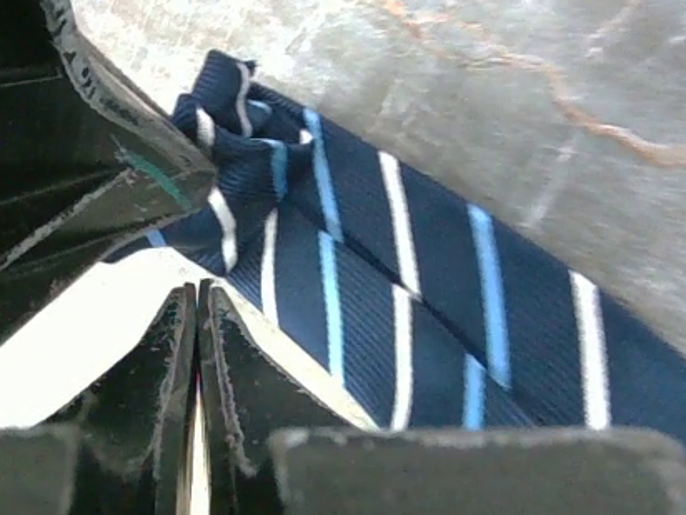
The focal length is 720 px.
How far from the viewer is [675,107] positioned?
0.519 feet

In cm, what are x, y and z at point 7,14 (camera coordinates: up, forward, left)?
(2.7, 7.2, 3.7)

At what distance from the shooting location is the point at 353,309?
17.9cm

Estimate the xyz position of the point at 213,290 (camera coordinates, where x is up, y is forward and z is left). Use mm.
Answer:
(-7, 142, 26)

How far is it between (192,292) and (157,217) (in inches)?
0.91

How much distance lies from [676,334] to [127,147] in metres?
0.113

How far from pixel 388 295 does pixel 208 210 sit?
50mm

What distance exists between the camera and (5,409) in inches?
9.24

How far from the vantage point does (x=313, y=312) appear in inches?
7.22

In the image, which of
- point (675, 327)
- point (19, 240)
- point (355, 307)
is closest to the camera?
point (19, 240)

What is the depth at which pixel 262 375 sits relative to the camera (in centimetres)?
9.7

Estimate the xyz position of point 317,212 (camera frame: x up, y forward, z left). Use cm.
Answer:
(1.2, 18.5, 0.7)

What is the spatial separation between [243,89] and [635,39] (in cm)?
8.3

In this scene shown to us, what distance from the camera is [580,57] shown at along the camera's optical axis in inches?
6.54

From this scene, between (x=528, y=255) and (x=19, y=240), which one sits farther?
(x=528, y=255)

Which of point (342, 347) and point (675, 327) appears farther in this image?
point (342, 347)

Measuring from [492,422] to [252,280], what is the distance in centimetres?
6.9

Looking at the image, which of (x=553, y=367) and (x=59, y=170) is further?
(x=553, y=367)

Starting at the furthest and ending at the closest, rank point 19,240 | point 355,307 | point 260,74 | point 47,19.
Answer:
1. point 260,74
2. point 355,307
3. point 19,240
4. point 47,19

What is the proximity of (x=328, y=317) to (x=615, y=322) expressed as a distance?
2.45 inches

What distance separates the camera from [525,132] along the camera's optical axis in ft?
0.557

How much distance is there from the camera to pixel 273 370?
100 mm

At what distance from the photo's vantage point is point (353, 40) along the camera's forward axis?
0.189m
